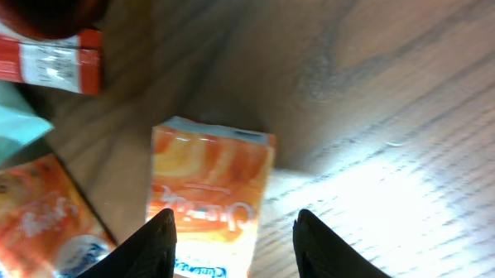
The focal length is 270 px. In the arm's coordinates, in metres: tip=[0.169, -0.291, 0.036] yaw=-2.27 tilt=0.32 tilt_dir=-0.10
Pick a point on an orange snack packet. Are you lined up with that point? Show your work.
Orange snack packet: pixel (36, 235)
Going straight down, the gripper lands at: (246, 178)
Gap right in the picture ~ -0.098 m
Gap up in the picture ~ -0.025 m
Picture right, in the arm's axes = (cos(yaw), sin(yaw)) = (cos(-2.27), sin(-2.27)) = (-0.644, -0.765)
Picture up, in the arm's axes = (-sin(yaw), cos(yaw)) = (0.765, -0.644)
Move = gap right * picture right + gap up * picture up = -0.098 * (-0.644, -0.765) + (-0.025) * (0.765, -0.644) = (0.044, 0.091) m
Goal = tip + move = (0.169, -0.291) + (0.044, 0.091) = (0.213, -0.200) m
Distance to move = sqrt(0.044**2 + 0.091**2) = 0.101 m
Lined up (within 0.02 m)? 0.101 >= 0.02, so no
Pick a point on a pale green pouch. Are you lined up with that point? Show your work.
Pale green pouch: pixel (4, 126)
Going straight down, the gripper lands at: (246, 178)
Gap right in the picture ~ -0.126 m
Gap up in the picture ~ 0.025 m
Picture right, in the arm's axes = (cos(yaw), sin(yaw)) = (cos(-2.27), sin(-2.27)) = (-0.644, -0.765)
Picture up, in the arm's axes = (-sin(yaw), cos(yaw)) = (0.765, -0.644)
Move = gap right * picture right + gap up * picture up = -0.126 * (-0.644, -0.765) + 0.025 * (0.765, -0.644) = (0.100, 0.080) m
Goal = tip + move = (0.169, -0.291) + (0.100, 0.080) = (0.269, -0.211) m
Distance to move = sqrt(0.100**2 + 0.080**2) = 0.128 m
Lined up (within 0.02 m)? 0.128 >= 0.02, so no
